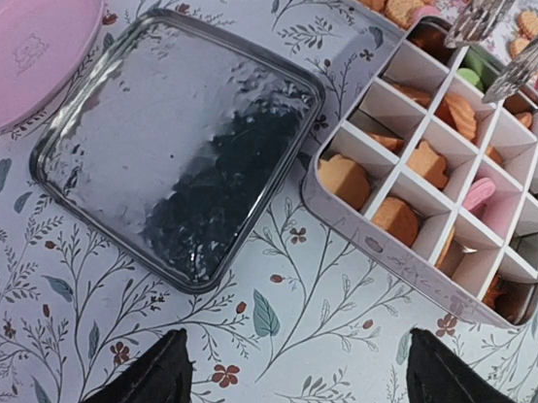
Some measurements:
Question: Pretend the robot grabs the pink plate seen at (45, 23) and brings it to the lid seen at (175, 143). Does the gripper carry it left or right in the frame?
A. left
B. right
Answer: B

Question: In the photo, which way is away from the pink plate seen at (45, 23) for the gripper, vertically speaking?
A. down
B. up
Answer: A

Question: Which way, up or down in the image, would the lid seen at (175, 143) have to slide to end up at the pink plate seen at (45, 23)?
A. up
B. down
Answer: A

Question: Moving 10 cm along the pointing direction, do the gripper's fingertips overshoot the pink plate seen at (45, 23)?
A. No
B. Yes
Answer: A

